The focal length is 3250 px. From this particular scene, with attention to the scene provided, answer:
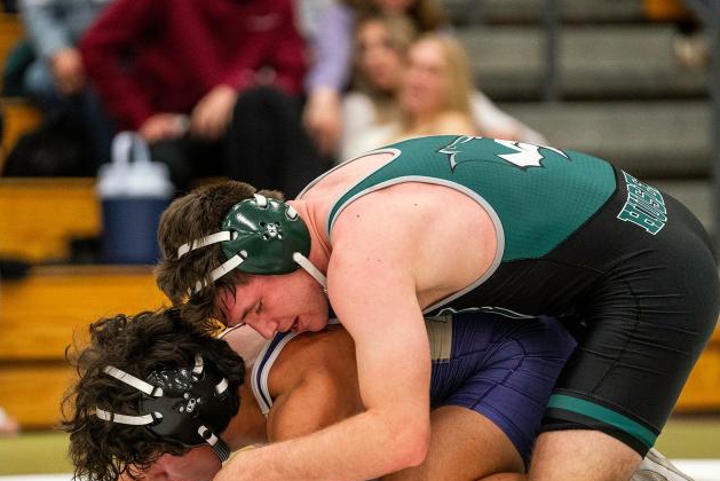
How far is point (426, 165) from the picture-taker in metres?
5.20

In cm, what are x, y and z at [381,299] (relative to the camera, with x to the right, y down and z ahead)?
(3, 9, 473)

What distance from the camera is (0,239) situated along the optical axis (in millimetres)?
11480

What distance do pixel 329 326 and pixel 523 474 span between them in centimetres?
41

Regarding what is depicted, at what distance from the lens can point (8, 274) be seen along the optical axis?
34.3ft

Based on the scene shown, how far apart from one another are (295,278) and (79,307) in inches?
222

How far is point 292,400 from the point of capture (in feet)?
16.7

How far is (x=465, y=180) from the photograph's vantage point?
17.1 feet

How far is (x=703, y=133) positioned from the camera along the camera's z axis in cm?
1367

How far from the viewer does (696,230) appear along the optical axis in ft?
18.7

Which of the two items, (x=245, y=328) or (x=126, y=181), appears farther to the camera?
(x=126, y=181)

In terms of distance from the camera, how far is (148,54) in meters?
11.7

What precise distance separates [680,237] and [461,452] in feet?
1.82

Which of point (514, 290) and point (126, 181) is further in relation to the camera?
point (126, 181)

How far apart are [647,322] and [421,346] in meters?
0.75

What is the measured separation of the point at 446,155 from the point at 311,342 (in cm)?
38

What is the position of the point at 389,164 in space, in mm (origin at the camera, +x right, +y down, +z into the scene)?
(48, -122, 5201)

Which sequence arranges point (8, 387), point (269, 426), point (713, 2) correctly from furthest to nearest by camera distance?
point (713, 2)
point (8, 387)
point (269, 426)

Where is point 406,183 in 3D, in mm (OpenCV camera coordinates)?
(74, -89, 5115)

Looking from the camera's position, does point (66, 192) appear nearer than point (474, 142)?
No

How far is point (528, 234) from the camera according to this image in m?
5.22

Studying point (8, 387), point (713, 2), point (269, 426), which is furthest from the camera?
point (713, 2)

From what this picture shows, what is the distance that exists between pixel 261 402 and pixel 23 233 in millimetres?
6296
